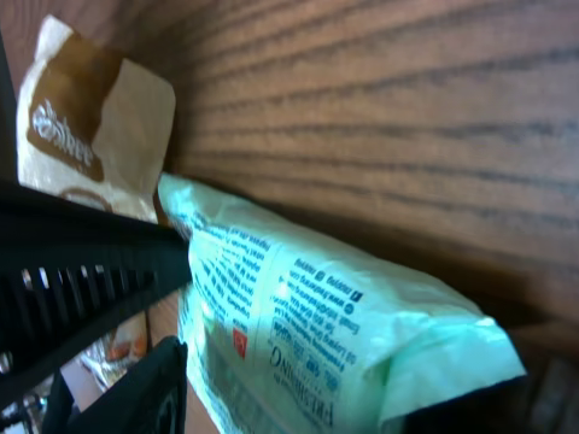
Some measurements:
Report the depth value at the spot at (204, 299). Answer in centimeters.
12.0 cm
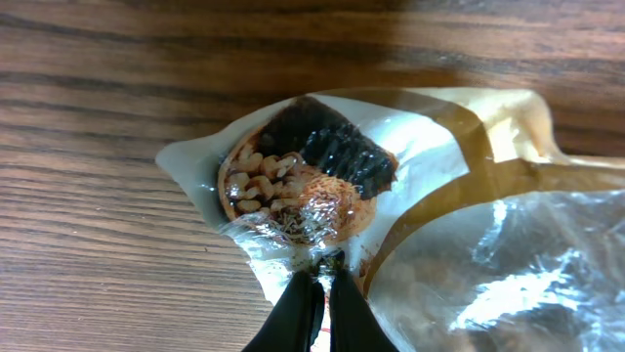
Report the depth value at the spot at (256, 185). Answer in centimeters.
7.0 cm
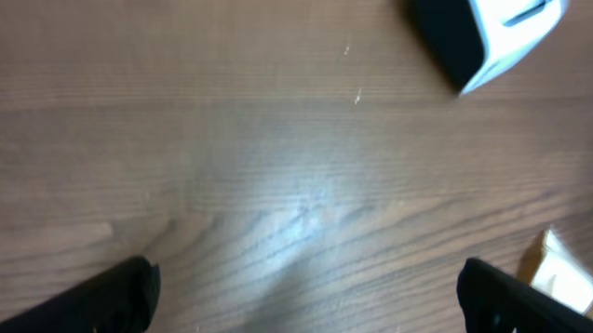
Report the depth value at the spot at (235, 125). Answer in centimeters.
24.0 cm
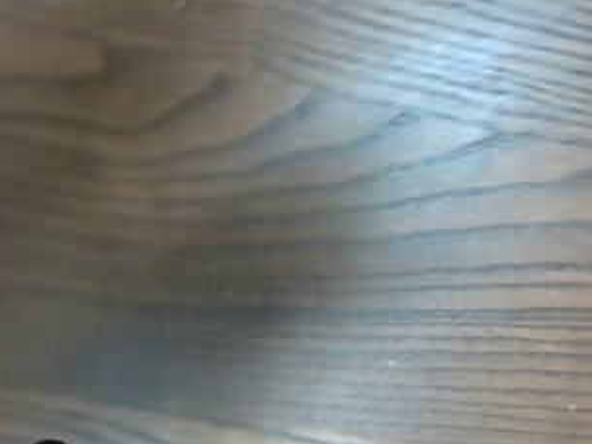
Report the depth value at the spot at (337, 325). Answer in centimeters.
22.8 cm
